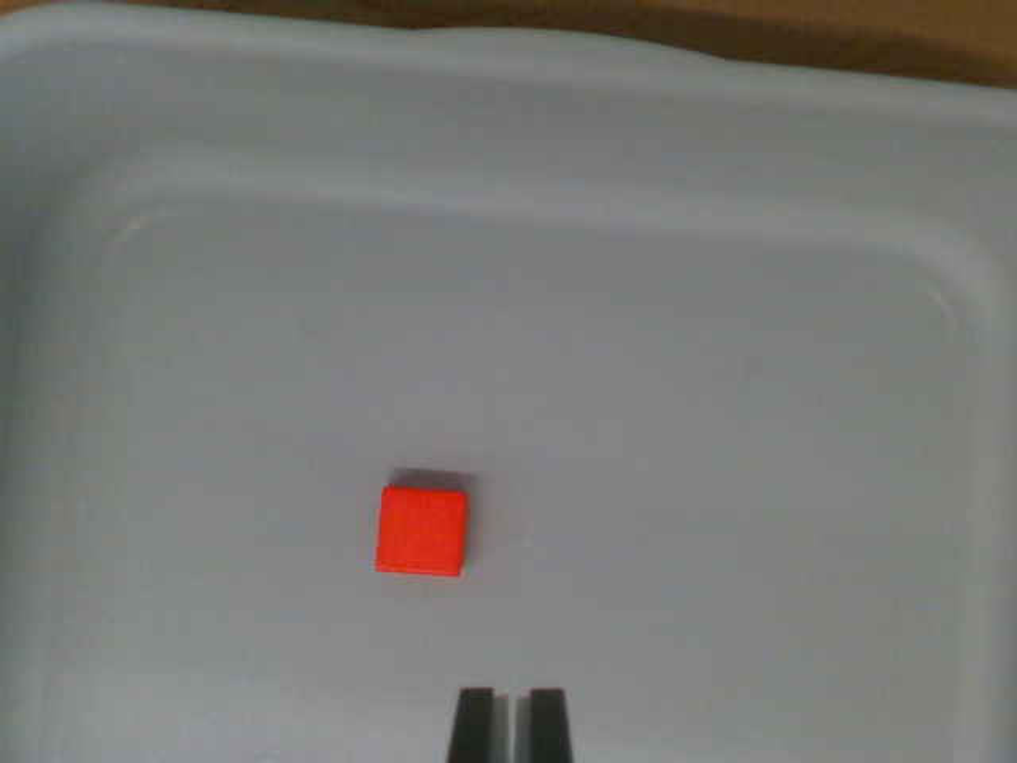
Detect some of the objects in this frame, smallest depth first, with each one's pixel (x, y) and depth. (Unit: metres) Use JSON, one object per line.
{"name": "red cube", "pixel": [420, 531], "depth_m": 0.506}
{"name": "gray plastic tray", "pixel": [361, 379], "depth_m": 0.531}

